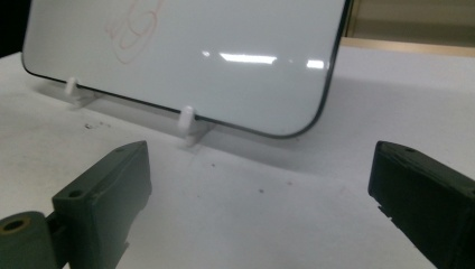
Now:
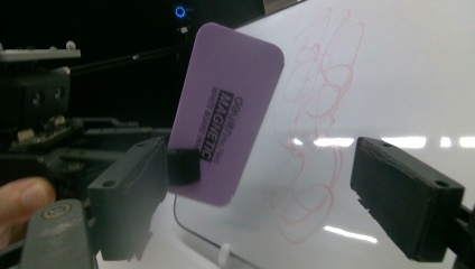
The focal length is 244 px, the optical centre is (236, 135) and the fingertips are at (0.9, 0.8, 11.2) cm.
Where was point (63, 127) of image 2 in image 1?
out of view
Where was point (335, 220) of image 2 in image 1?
[156, 39]
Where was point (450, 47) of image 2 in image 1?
out of view
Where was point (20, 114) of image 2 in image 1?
out of view
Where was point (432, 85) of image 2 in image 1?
out of view
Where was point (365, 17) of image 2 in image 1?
out of view
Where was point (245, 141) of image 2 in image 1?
out of view
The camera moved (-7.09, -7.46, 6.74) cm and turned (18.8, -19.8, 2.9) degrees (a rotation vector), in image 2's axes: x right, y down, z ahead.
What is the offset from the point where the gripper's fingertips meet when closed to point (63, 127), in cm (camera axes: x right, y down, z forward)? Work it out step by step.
In image 1: out of view, so can't triangulate
Estimated depth ≈ 17.5 cm
Right of the camera ≈ -12.6 cm
Down from the camera ≈ -0.6 cm
From the fingertips = (right, down, depth) - fingertips = (-12.6, -0.6, 17.5) - (0.9, 0.8, 11.2) = (-13.5, -1.4, 6.3) cm
Between the fingers? no
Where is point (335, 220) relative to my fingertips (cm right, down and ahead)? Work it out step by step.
In image 1: (156, 39)
Lens distortion: small
With the camera's turn undone = (156, 39) rotated by (-18.8, 19.8, -2.9) degrees = (244, 128)
Shift in y = 128 - 220 = -92 px
Pixels from centre = 128 - 135 = -7 px
Depth = (focal length · move down - pixels from centre · move ahead) / shift = (244 · (-7.46) - (-7) · 6.74) / (-92) = (-1820.24 - (-47.18)) / (-92) = -1773.06 / (-92) = 19.3 cm
Right of the camera = (x - centre x) · depth / focal length = (335 - 236) · 19.3 / 244 = 7.8 cm
Down from the camera = (y - centre y) · depth / focal length = (220 - 135) · 19.3 / 244 = 6.7 cm
From the fingertips = (right, down, depth) - fingertips = (7.8, 6.7, 19.3) - (0.9, 0.8, 11.2) = (6.9, 5.9, 8.1) cm
Between the fingers? no
